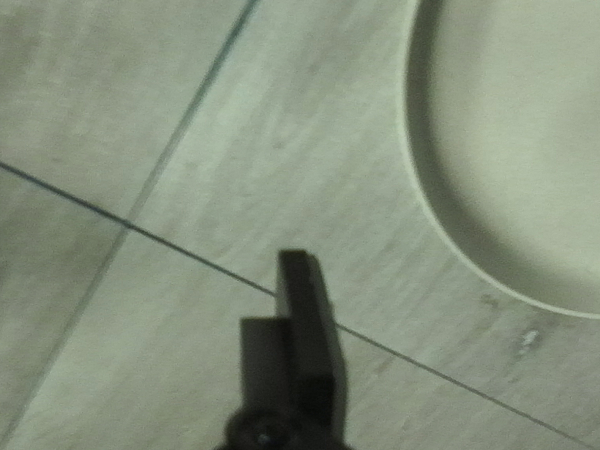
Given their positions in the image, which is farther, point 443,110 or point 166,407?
point 166,407

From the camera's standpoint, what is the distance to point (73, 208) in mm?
355

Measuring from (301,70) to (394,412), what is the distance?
20.1 cm

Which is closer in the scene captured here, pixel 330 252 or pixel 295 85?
pixel 295 85

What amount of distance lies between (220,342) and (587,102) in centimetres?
20.4

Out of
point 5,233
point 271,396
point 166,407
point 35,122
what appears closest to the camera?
point 271,396

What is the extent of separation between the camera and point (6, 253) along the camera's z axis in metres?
0.361

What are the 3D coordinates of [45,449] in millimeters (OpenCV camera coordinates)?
(-140, 123, 419)

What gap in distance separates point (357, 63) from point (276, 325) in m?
0.226

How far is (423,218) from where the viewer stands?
1.258 feet

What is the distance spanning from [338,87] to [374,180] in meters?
0.048

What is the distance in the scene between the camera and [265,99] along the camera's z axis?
345 mm

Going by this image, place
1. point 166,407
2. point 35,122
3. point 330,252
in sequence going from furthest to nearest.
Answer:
point 166,407 > point 330,252 > point 35,122

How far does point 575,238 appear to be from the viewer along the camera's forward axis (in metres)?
0.396

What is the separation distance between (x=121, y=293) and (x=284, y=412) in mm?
281

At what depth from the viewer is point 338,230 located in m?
0.381

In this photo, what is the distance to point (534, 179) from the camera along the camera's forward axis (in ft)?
1.244

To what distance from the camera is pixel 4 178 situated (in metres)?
0.344

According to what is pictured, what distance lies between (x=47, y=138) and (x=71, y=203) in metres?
0.032

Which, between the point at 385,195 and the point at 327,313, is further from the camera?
the point at 385,195

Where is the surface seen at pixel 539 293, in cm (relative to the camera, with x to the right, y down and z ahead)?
(11.2, 3.2, 38.4)

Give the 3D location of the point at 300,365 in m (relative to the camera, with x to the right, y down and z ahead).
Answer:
(0.000, 0.021, 0.116)

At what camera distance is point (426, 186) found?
34.8cm
